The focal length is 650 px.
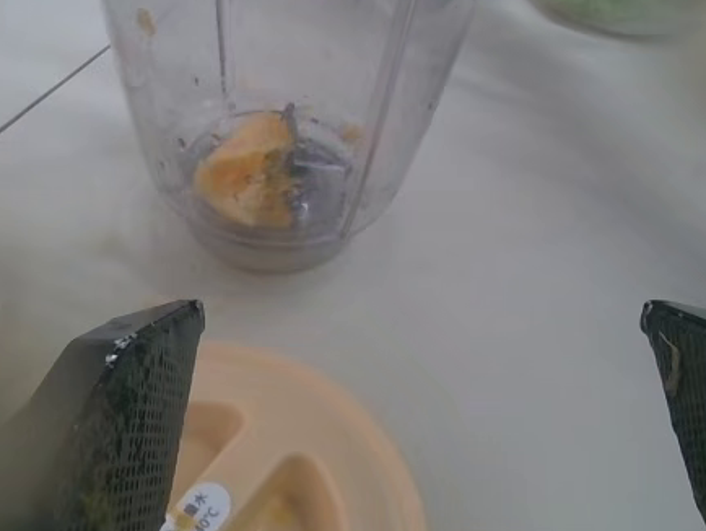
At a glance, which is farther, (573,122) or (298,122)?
(573,122)

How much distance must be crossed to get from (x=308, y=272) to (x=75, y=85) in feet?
0.530

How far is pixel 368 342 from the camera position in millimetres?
230

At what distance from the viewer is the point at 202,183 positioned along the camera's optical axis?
20.6 cm

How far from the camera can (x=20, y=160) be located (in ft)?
0.882

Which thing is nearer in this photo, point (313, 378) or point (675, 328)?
point (675, 328)

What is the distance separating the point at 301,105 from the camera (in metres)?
0.177

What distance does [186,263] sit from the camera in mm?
244

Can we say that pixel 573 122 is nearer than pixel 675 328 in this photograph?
No

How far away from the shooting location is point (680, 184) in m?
0.340

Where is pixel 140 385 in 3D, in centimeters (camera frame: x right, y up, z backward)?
(-2.5, -1.4, -7.4)

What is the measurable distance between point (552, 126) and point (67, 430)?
342 mm

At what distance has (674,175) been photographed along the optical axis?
347 millimetres

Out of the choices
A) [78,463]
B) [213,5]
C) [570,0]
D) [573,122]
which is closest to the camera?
[78,463]

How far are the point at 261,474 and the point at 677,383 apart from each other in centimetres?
10.9

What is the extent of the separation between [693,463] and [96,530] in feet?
0.241

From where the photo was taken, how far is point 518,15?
1.485 ft

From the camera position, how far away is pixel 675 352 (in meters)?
0.088

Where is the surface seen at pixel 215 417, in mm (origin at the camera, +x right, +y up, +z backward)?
(-38, -42, -177)

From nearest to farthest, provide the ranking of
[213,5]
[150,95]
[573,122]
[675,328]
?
[675,328]
[213,5]
[150,95]
[573,122]

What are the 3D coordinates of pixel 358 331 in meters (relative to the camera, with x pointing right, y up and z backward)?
(0.002, -0.024, -0.234)

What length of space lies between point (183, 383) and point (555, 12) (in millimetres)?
462
